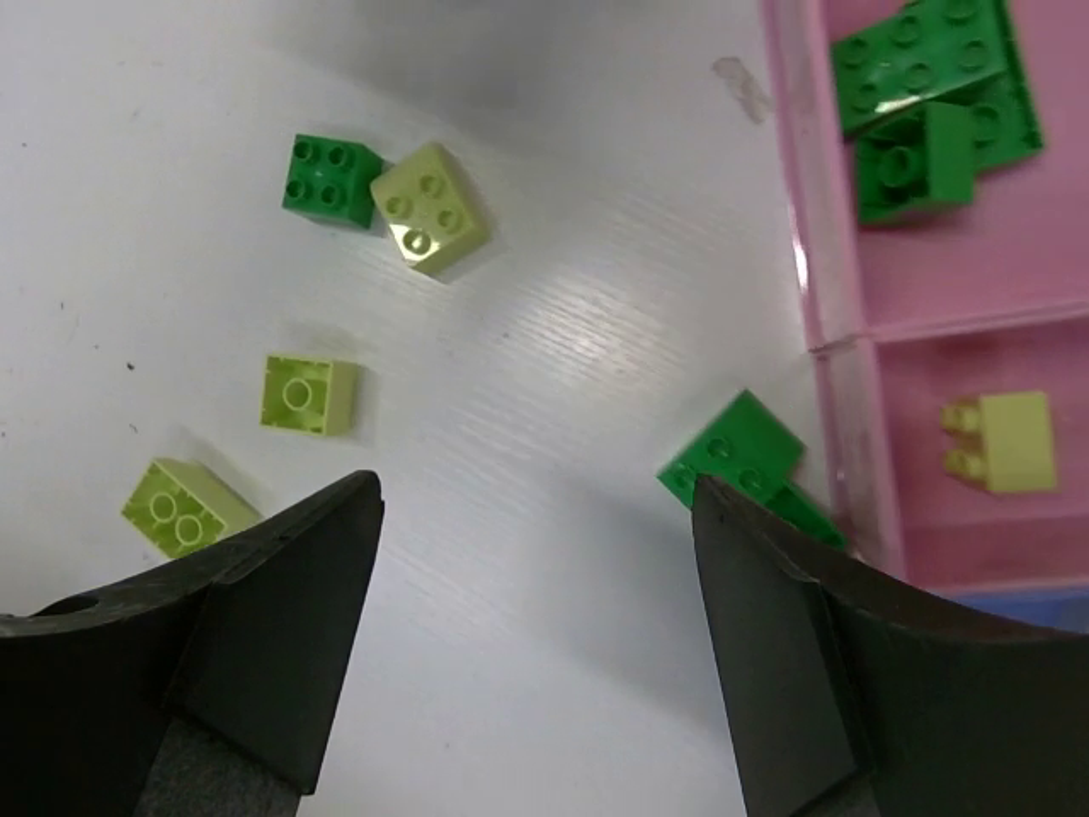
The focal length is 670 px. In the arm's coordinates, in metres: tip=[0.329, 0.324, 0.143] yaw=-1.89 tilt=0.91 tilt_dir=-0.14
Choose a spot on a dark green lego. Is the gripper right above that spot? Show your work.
Dark green lego: pixel (330, 174)
Going straight down, the gripper lands at: (615, 456)
Offset right in the picture ≈ -0.114 m
Offset up in the picture ≈ 0.116 m
Picture right, in the arm's axes = (cos(yaw), sin(yaw)) = (cos(-1.89), sin(-1.89)) = (-0.314, -0.949)
Picture up, in the arm's axes = (-sin(yaw), cos(yaw)) = (0.949, -0.314)
Move = offset right · picture right + offset up · picture up = -0.114 · (-0.314, -0.949) + 0.116 · (0.949, -0.314) = (0.146, 0.072) m
Goal = tip + move = (0.329, 0.324) + (0.146, 0.072) = (0.475, 0.396) m
Distance to move = √(0.146² + 0.072²) = 0.163 m
Lined up (within 0.02 m)? 0.163 ≥ 0.02, so no
